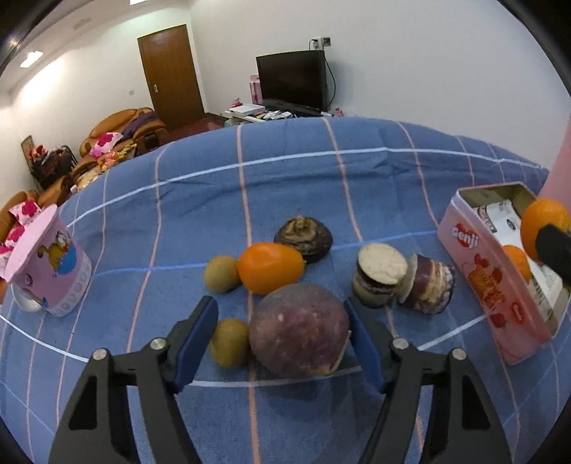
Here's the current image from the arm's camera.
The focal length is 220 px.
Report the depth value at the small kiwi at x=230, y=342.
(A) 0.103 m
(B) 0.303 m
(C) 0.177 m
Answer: (A) 0.103 m
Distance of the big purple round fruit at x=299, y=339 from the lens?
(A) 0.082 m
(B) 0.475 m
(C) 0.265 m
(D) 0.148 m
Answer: (A) 0.082 m
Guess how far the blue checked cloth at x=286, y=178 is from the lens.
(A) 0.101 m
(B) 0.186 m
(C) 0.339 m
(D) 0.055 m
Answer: (B) 0.186 m
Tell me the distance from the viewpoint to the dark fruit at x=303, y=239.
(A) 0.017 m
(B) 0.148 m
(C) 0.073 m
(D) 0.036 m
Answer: (B) 0.148 m
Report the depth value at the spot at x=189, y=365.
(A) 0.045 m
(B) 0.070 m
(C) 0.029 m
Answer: (B) 0.070 m
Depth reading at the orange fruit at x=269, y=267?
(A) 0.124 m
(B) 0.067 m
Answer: (A) 0.124 m
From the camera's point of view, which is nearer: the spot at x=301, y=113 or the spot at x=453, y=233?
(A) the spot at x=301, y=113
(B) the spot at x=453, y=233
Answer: (B) the spot at x=453, y=233
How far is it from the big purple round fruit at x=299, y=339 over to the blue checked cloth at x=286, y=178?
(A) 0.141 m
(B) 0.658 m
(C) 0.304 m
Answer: (A) 0.141 m
